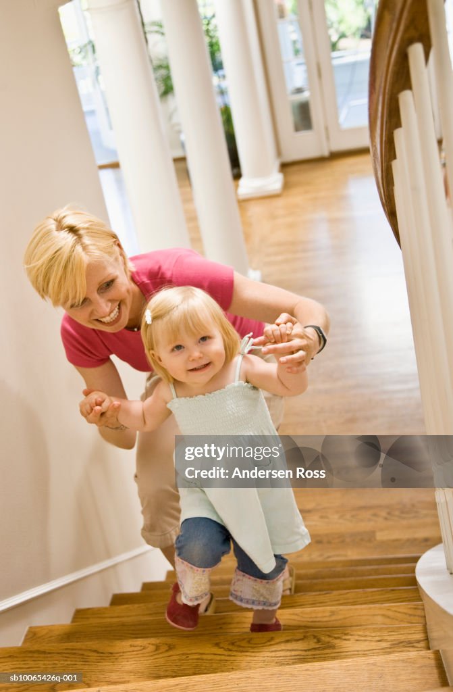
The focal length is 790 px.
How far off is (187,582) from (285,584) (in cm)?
60

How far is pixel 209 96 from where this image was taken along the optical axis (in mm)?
5133

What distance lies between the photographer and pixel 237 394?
6.43 ft

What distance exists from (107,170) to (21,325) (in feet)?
23.4

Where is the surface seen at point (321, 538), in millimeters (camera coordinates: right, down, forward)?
(417, 848, 3480)

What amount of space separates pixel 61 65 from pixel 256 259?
401cm

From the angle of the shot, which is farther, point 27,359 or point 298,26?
point 298,26

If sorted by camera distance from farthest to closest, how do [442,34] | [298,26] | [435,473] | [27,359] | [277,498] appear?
[298,26], [27,359], [277,498], [435,473], [442,34]

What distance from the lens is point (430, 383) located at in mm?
1686

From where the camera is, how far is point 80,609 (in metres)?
2.69

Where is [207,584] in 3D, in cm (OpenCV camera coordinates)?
(-5, 63, 209)

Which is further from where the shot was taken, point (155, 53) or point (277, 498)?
point (155, 53)

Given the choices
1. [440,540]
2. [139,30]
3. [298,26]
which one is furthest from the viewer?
[298,26]

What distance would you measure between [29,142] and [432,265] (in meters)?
1.58

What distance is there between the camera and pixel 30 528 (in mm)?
2418

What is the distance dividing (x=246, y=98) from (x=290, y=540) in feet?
21.4

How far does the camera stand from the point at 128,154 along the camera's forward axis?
14.0 ft

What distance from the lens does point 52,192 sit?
2.69 metres

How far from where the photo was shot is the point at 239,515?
6.55 feet

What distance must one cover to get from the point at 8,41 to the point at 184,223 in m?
2.11

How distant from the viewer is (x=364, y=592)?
92.9 inches

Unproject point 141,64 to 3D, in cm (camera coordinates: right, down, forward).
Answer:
(-44, -146, 411)
